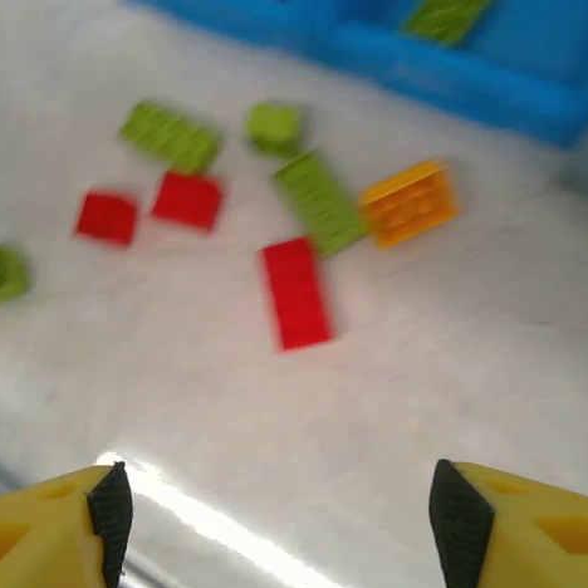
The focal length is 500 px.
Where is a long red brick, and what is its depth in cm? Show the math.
Pixel: (297, 293)
Edge pixels: (285, 241), (307, 346)
Size in pixels = √((307 − 285)² + (346 − 241)²) = 107 px
Physical size ≈ 6.3 cm
Distance from the camera = focal length × physical size / size in pixels = 500 × 6.3 / 107 = 29.4 cm
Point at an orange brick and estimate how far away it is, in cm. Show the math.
Pixel: (410, 202)
Edge pixels: (366, 223), (451, 183)
Size in pixels = √((451 − 366)² + (223 − 183)²) = 94 px
Physical size ≈ 5.0 cm
Distance from the camera = focal length × physical size / size in pixels = 500 × 5.0 / 94 = 26.6 cm
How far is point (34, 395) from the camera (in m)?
0.334
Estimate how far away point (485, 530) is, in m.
0.071
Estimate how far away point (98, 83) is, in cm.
36.3
